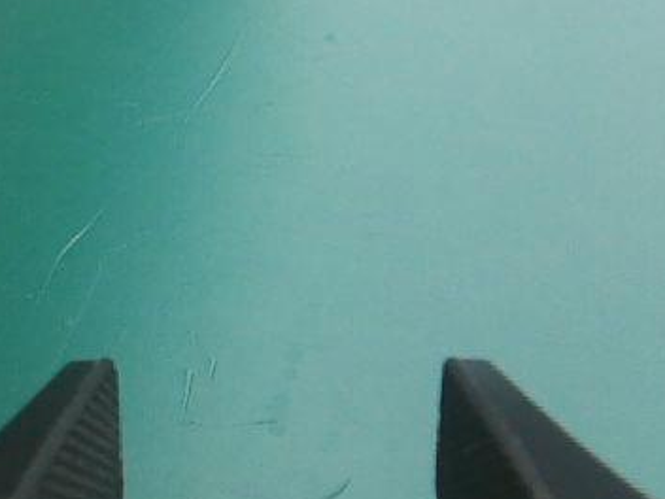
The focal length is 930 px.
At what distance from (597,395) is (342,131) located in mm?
109

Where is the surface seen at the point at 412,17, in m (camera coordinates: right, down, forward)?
(0.028, -0.082, 0.327)

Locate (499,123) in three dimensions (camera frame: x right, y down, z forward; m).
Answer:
(0.053, -0.040, 0.300)

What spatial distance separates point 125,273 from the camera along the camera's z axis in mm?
264

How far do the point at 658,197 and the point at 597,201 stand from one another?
0.02 metres

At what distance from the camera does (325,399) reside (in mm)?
245

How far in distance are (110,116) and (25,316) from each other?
0.08m

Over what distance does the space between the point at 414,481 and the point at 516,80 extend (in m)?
0.14

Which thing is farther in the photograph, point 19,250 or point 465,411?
point 19,250

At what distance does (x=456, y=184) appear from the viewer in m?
0.29

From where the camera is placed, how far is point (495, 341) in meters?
0.26

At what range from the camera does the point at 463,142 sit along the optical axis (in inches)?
11.64

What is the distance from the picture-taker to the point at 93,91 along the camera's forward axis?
0.991ft

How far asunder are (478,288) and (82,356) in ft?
0.36

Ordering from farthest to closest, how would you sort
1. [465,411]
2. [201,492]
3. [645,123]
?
1. [645,123]
2. [201,492]
3. [465,411]

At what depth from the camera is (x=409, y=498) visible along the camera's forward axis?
232mm

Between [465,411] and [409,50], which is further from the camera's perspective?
[409,50]

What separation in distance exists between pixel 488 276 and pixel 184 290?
86 mm

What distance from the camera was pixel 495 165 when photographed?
291 millimetres

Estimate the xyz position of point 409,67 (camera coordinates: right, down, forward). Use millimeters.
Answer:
(26, -61, 313)

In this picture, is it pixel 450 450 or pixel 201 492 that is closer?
pixel 450 450

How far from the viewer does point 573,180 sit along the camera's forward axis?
0.947 feet

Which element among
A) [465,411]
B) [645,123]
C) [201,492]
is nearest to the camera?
[465,411]
